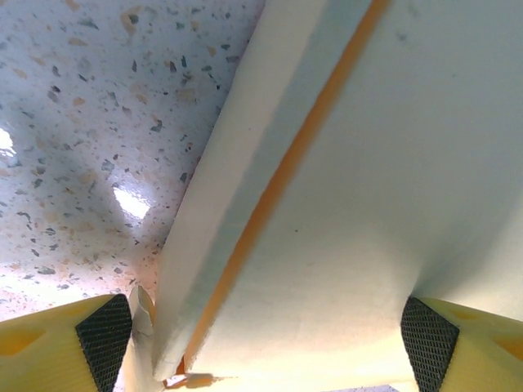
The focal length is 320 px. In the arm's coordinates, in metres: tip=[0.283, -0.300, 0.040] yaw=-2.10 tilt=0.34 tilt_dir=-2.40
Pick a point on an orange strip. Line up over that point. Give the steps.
Orange strip: at (328, 98)
Where the gripper would land: (265, 312)
Error right in the picture ≈ 0.010 m
Error up in the picture ≈ 0.064 m
Picture right, in the arm's axes = (cos(yaw), sin(yaw)) = (cos(-2.10), sin(-2.10)) = (-0.505, -0.863)
Picture up, in the arm's axes = (-sin(yaw), cos(yaw)) = (0.863, -0.505)
Move = error right × picture right + error up × picture up = 0.010 × (-0.505, -0.863) + 0.064 × (0.863, -0.505) = (0.050, -0.041) m
Goal = tip + move = (0.283, -0.300) + (0.050, -0.041) = (0.333, -0.341) m
Length of the move = √(0.050² + (-0.041)²) = 0.065 m
Already lined up (within 0.02 m)? 0.065 ≥ 0.02, so no
